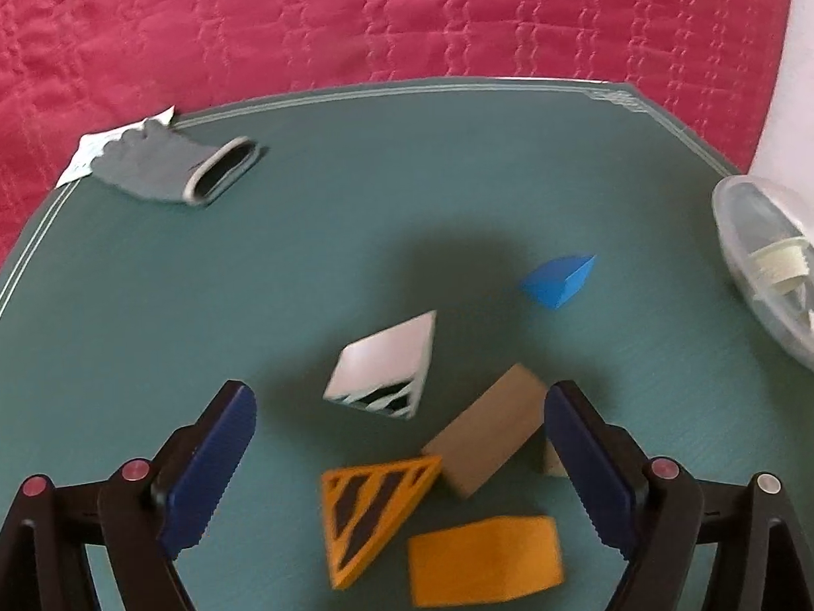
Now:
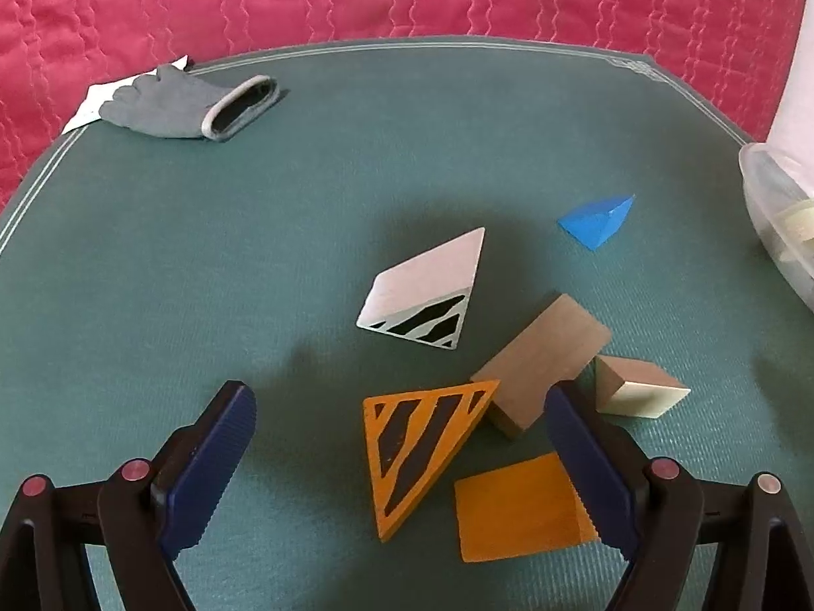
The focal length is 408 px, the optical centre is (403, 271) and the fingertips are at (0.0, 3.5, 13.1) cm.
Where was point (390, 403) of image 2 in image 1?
[344, 477]
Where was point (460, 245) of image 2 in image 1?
[414, 326]
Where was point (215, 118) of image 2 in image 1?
[197, 183]
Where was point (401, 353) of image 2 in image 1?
[361, 424]
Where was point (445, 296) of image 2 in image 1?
[398, 377]
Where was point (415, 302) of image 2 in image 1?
[374, 379]
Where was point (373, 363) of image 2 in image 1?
[335, 434]
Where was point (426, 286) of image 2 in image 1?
[384, 364]
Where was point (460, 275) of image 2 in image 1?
[413, 356]
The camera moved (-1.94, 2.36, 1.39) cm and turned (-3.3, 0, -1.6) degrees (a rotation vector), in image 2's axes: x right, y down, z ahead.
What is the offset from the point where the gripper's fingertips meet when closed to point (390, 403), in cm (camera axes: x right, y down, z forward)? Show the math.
Same point in image 1: (344, 477)
Lens distortion: too large to triangulate
Estimated depth ≈ 11.4 cm
Right of the camera = (x − centre x) × depth / focal length = (390 − 403) × 11.4 / 408 = -0.4 cm
Down from the camera = (y − centre y) × depth / focal length = (403 − 271) × 11.4 / 408 = 3.7 cm
From the fingertips = (right, down, depth) − fingertips = (-0.4, 3.7, 11.4) − (0.0, 3.5, 13.1) = (-0.4, 0.2, -1.7) cm
Between the fingers? yes
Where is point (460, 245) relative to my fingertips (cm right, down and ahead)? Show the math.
Same point in image 1: (414, 326)
Lens distortion: small
Without the rotation = (414, 326) rotated by (3.3, 0, 1.6) degrees = (413, 303)
Disparity in y = 303 − 245 = 58 px
Pixels from centre = 303 − 271 = 32 px
Depth = (focal length × move down − pixels from centre × move ahead) / disparity = (408 × 2.36 − 32 × 1.39) / 58 = (962.88 − 44.48) / 58 = 918.4 / 58 = 15.8 cm
Right of the camera = (x − centre x) × depth / focal length = (460 − 403) × 15.8 / 408 = 2.2 cm
Down from the camera = (y − centre y) × depth / focal length = (245 − 271) × 15.8 / 408 = -1.0 cm
From the fingertips = (right, down, depth) − fingertips = (2.2, -1.0, 15.8) − (0.0, 3.5, 13.1) = (2.2, -4.5, 2.7) cm
Between the fingers? no
